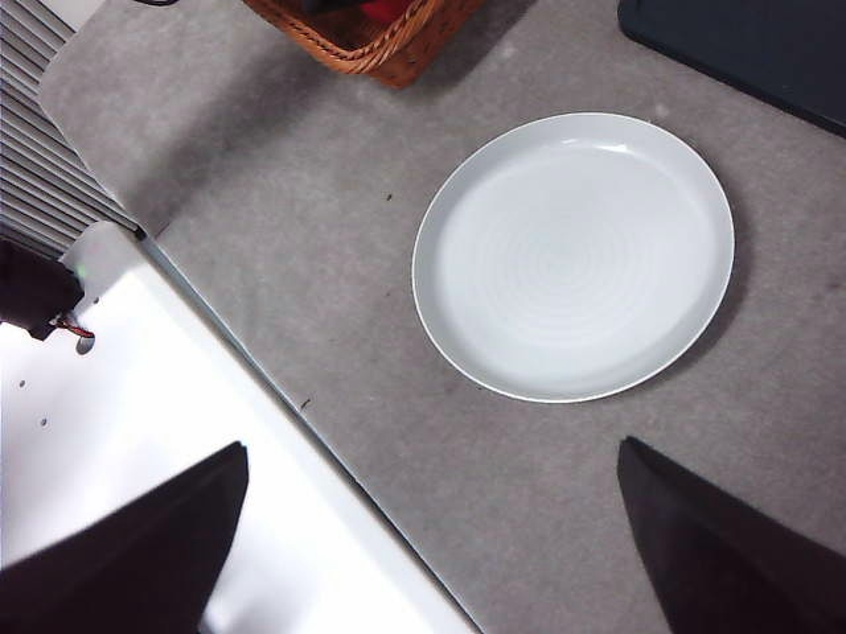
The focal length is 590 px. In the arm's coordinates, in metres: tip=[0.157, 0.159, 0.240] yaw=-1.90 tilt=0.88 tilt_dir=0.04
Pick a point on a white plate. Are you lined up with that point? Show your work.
White plate: at (574, 250)
Going straight down, the gripper lands at: (599, 540)
Offset right in the picture ≈ 0.004 m
Offset up in the picture ≈ 0.164 m
Picture right, in the arm's axes = (cos(yaw), sin(yaw)) = (cos(-1.90), sin(-1.90)) = (-0.323, -0.946)
Picture up, in the arm's axes = (-sin(yaw), cos(yaw)) = (0.946, -0.323)
Move = offset right × picture right + offset up × picture up = 0.004 × (-0.323, -0.946) + 0.164 × (0.946, -0.323) = (0.154, -0.057) m
Target = tip + move = (0.157, 0.159) + (0.154, -0.057) = (0.311, 0.102) m
Distance to move = √(0.154² + (-0.057)²) = 0.164 m
Lined up (within 0.02 m)? 0.164 ≥ 0.02, so no
